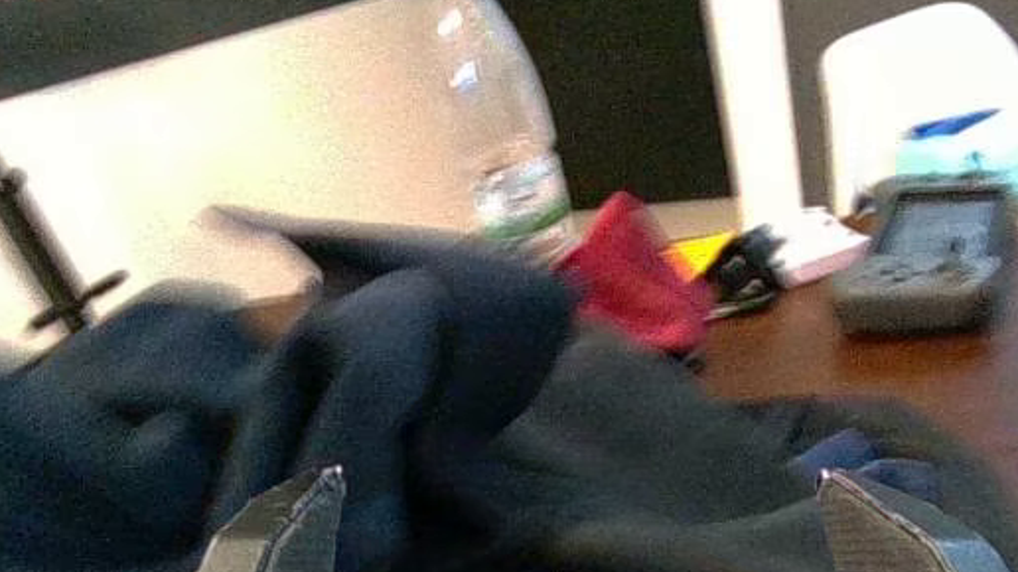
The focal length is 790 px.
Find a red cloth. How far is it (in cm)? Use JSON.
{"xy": [638, 292], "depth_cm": 39.9}
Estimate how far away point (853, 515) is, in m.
0.102
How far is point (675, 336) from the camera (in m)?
0.405
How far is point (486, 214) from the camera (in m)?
0.618
